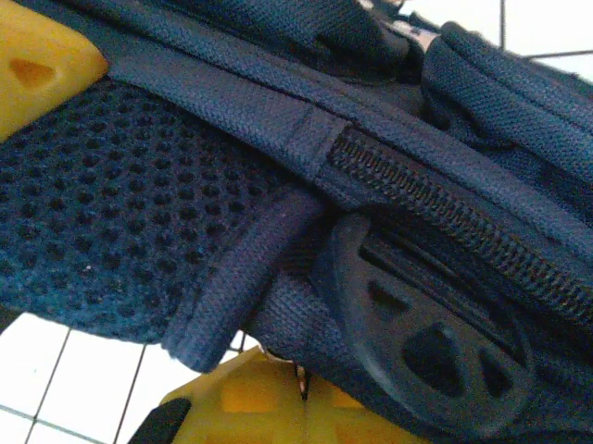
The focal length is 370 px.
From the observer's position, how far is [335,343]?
0.049 meters

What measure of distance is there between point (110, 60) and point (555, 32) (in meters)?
0.412

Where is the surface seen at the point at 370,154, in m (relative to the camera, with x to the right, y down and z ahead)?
(0.012, -0.011, 0.058)

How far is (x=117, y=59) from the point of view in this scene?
64 millimetres

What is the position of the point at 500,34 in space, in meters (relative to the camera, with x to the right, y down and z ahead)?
(0.198, -0.186, 0.351)

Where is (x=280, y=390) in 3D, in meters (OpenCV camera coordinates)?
(-0.003, 0.031, 0.068)

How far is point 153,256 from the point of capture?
4.7cm

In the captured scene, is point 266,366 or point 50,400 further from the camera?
point 50,400

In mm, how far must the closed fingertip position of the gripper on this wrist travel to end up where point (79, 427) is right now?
347

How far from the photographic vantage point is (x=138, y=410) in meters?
0.321

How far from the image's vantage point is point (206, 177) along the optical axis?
0.184ft

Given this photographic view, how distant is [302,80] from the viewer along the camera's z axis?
61mm

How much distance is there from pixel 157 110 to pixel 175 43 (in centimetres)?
1.4

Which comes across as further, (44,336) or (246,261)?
(44,336)

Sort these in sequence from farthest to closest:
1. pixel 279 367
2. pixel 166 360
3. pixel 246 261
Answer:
pixel 166 360
pixel 279 367
pixel 246 261

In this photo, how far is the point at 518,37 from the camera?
34.5cm

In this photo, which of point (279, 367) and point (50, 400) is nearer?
point (279, 367)

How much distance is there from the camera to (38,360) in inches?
14.78

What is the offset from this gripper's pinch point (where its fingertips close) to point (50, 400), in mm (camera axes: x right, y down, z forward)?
(-242, 136, 260)

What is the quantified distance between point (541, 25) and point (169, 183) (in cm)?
42.3

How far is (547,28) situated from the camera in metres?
0.339

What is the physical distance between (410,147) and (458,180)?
0.037ft

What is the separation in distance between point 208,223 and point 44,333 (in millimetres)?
439

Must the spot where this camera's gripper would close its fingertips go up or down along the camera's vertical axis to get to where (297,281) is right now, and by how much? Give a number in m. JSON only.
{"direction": "up", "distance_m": 0.027}

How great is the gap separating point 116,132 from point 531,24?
16.64 inches

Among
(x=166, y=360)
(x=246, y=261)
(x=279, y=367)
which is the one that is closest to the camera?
(x=246, y=261)

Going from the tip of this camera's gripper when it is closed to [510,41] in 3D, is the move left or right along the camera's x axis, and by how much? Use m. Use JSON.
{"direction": "right", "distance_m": 0.203}
